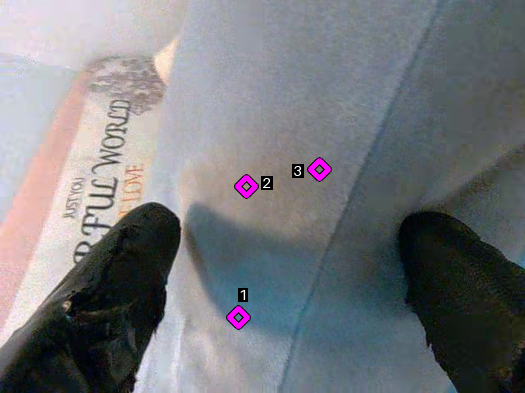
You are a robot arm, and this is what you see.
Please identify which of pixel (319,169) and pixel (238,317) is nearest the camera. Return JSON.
{"answer": "pixel (319,169)"}

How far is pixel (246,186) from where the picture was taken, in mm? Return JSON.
{"answer_mm": 89}

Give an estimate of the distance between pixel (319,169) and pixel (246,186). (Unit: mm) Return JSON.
{"answer_mm": 22}

